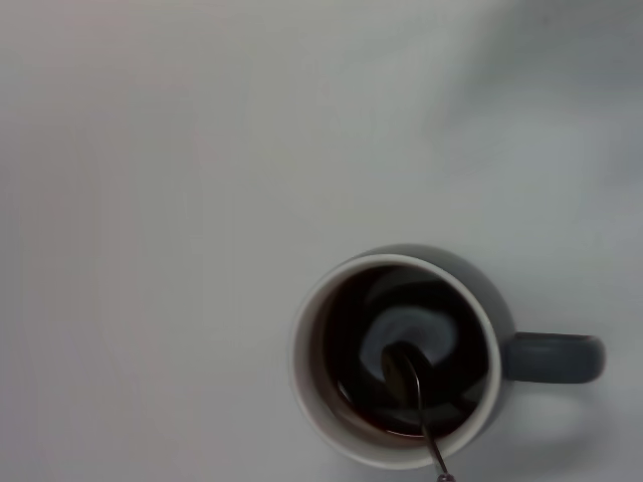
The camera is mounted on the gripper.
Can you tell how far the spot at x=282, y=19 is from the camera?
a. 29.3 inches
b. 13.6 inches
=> b
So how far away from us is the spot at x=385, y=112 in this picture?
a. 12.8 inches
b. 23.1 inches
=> a
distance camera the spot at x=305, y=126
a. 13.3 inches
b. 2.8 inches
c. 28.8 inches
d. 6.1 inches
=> a
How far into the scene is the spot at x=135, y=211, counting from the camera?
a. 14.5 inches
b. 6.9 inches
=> a
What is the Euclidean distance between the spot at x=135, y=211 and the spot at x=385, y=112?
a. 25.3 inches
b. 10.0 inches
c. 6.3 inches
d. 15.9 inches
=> c
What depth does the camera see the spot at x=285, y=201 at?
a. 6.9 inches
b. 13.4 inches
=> b
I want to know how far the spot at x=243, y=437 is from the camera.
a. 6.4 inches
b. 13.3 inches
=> b
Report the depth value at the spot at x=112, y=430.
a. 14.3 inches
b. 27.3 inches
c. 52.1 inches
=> a
